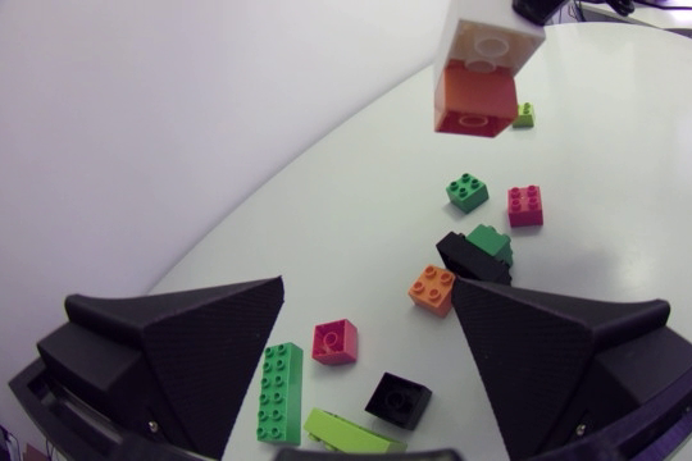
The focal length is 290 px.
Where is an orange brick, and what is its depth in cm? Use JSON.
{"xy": [428, 292], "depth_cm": 20.9}
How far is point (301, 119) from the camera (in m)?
0.637
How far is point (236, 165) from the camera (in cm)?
59.3
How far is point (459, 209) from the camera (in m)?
0.291
